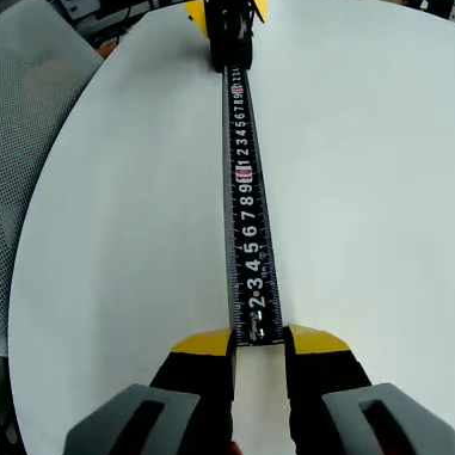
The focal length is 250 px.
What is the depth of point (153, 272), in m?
0.149
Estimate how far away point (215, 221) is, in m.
0.164
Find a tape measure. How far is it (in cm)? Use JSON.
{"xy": [252, 283], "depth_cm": 12.4}
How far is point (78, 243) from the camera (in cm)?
16.1
